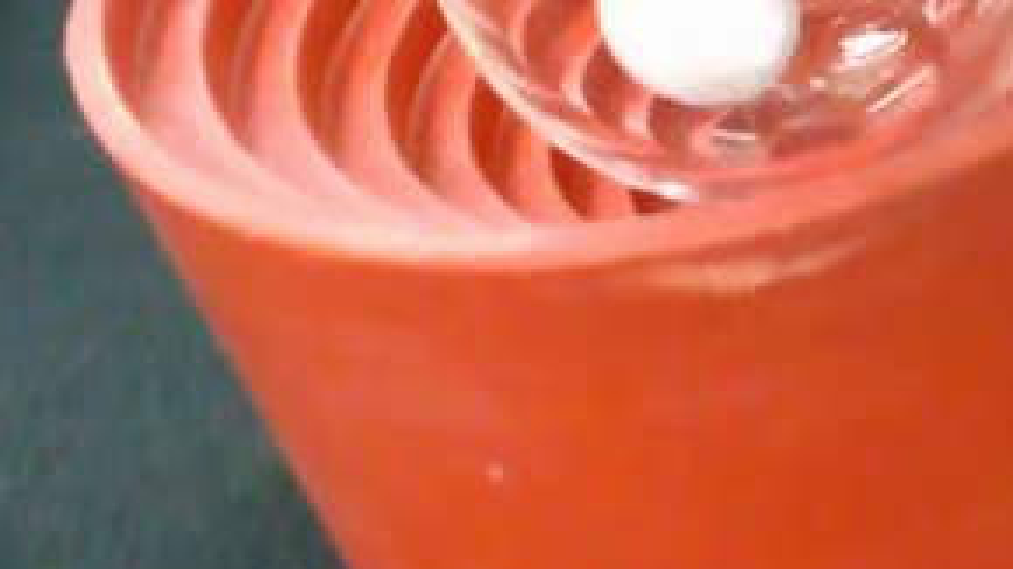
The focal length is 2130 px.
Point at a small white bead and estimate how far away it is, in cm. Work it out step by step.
Location: (689, 12)
Edges: (599, 13), (798, 13)
Size in the image = 798 − 599 = 199 px
Actual size ≈ 1.3 cm
Distance = focal length × actual size ÷ size in the image = 2130 × 1.3 ÷ 199 = 13.9 cm
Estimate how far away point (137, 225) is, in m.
0.222
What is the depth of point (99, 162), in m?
0.233
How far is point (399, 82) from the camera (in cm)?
16.3
